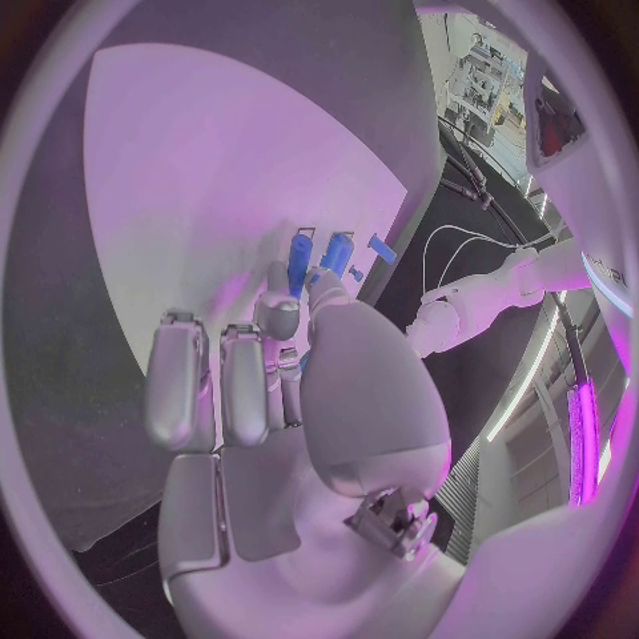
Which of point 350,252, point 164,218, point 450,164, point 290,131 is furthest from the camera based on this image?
point 450,164

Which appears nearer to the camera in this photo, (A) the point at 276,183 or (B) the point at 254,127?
(B) the point at 254,127

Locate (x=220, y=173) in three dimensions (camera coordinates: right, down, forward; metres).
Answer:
(-0.045, -0.056, 0.069)

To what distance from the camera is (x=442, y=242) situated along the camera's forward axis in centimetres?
57.9

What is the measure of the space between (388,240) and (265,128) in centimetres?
34.2

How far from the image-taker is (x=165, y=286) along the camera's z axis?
0.076 m

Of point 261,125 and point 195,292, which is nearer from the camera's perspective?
point 261,125

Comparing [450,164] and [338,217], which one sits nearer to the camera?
[338,217]

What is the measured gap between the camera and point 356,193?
16.5 centimetres

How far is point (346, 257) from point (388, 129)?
13.0cm

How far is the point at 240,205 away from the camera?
3.44 inches

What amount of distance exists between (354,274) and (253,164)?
0.642 ft

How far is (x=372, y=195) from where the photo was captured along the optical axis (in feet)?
0.628

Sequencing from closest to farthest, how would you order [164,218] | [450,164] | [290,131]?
[164,218], [290,131], [450,164]

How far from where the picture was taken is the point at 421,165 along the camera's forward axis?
26.7 cm

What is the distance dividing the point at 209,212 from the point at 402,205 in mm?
351

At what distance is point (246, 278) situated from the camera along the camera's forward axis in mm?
123

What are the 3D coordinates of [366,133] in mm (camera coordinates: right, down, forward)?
(48, -135, 125)

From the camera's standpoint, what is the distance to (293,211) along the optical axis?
0.120m

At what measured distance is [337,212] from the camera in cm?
16.0

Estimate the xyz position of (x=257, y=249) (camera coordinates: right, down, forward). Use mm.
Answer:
(-38, -38, 115)

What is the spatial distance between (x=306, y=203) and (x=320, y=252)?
0.043m

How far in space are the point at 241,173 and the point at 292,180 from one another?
0.122 ft
